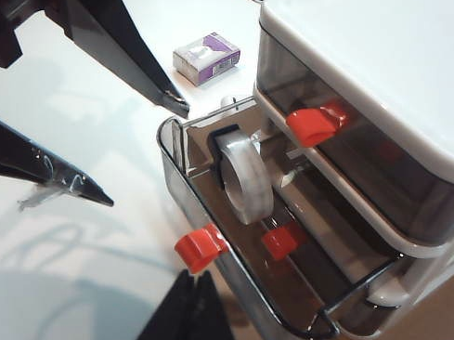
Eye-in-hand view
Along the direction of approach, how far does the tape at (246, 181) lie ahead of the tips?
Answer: Close to 0.105 metres.
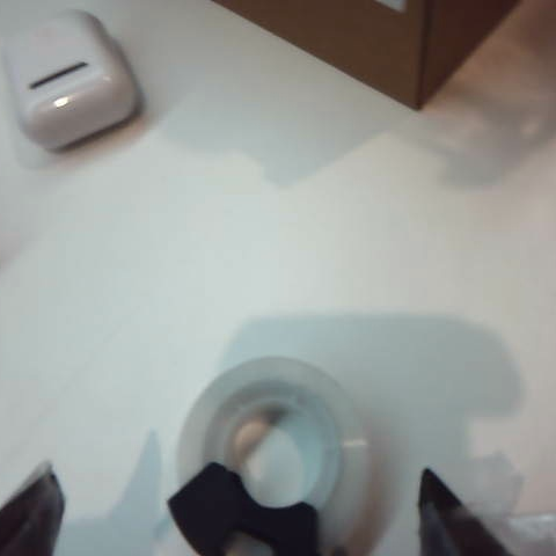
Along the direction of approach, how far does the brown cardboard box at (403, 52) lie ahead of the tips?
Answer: Close to 0.126 metres.
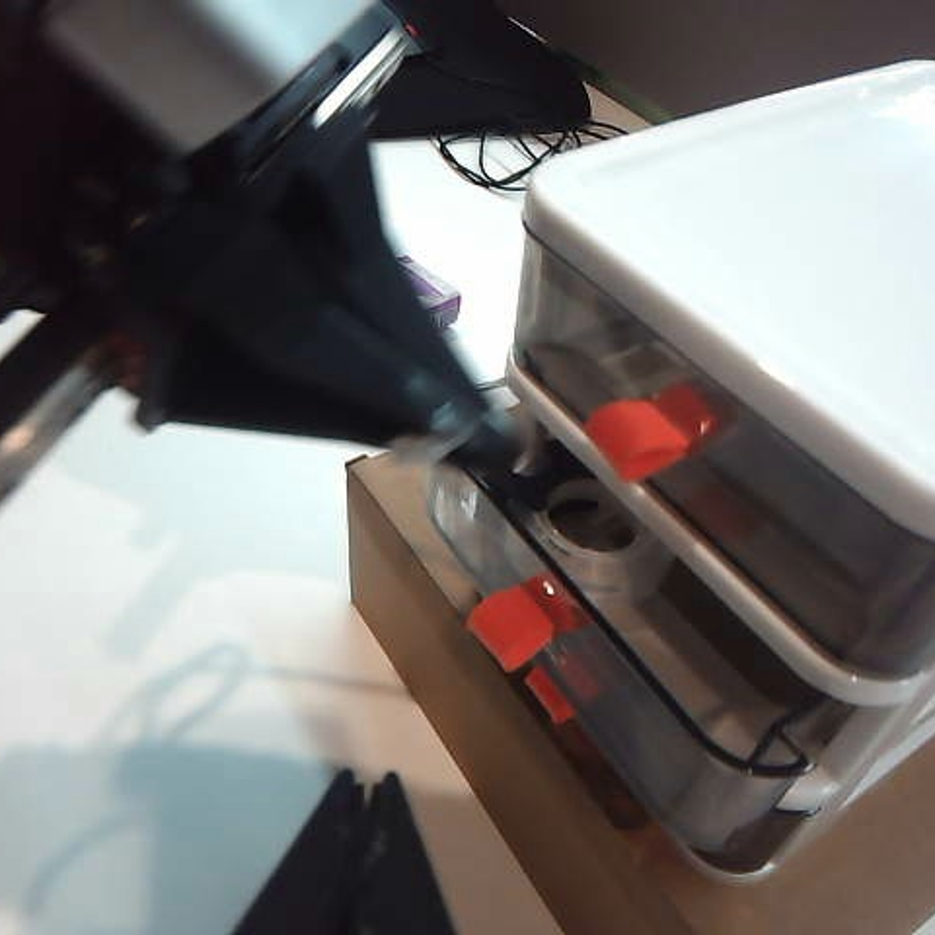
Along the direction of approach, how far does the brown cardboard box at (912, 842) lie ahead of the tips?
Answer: Close to 0.102 metres.
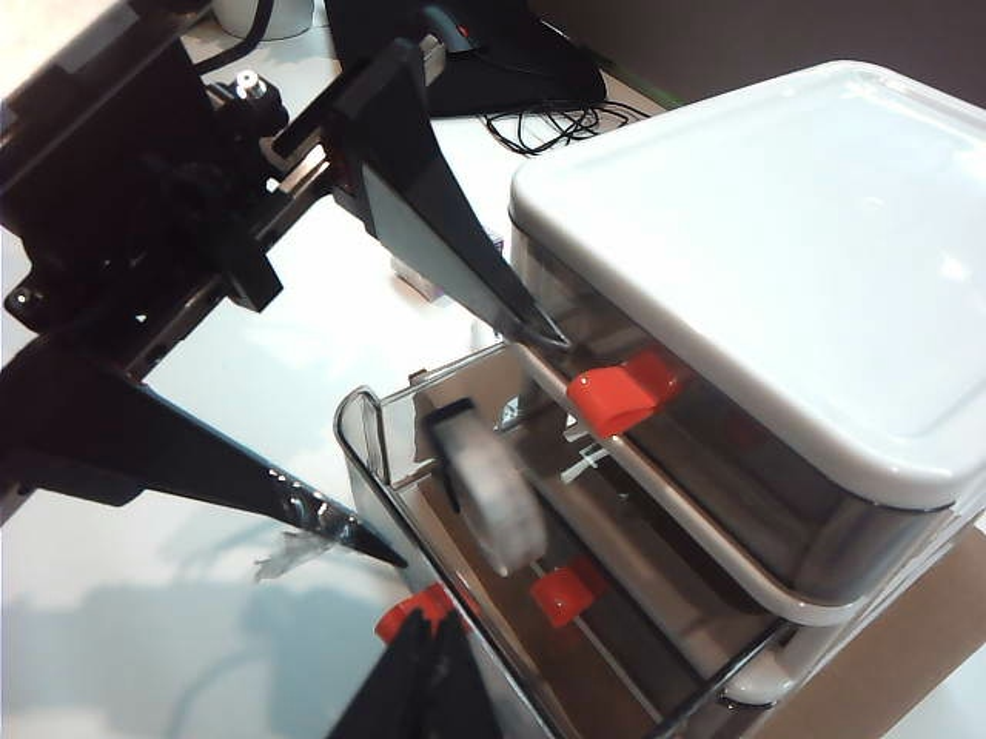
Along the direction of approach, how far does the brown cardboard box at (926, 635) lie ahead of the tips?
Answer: Close to 0.114 metres.
